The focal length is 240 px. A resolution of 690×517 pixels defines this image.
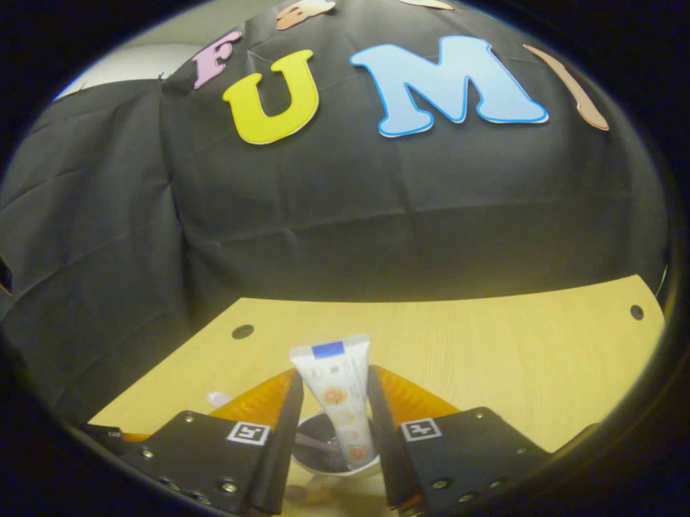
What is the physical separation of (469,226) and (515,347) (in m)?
0.261

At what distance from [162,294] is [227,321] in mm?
419

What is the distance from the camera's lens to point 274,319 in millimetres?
447

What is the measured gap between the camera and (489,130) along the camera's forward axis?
0.958 feet

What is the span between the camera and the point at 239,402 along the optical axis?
0.272 ft

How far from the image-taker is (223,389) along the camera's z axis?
0.260m

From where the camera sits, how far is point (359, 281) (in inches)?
21.16

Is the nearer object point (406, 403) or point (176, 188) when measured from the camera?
point (406, 403)

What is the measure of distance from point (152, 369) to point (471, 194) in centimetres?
74.9

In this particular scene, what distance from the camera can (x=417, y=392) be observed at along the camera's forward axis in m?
0.097

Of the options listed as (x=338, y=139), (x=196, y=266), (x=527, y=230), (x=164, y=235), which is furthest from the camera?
(x=196, y=266)

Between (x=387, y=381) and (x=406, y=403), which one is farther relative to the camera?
(x=387, y=381)

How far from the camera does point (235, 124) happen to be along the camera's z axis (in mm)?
489

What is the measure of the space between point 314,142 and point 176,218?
63.7cm

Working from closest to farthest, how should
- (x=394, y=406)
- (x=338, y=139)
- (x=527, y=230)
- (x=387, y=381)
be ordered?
1. (x=394, y=406)
2. (x=387, y=381)
3. (x=527, y=230)
4. (x=338, y=139)

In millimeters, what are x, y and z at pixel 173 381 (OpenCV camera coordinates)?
(-305, 251, 267)

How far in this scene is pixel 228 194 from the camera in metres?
0.578

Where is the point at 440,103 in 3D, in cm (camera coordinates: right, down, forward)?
(18.6, -33.4, 31.2)

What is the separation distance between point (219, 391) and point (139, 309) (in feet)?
1.889

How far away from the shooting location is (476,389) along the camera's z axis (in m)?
0.203

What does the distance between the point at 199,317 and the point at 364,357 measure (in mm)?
910

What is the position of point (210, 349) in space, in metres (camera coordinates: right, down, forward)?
(-0.261, 0.202, 0.362)
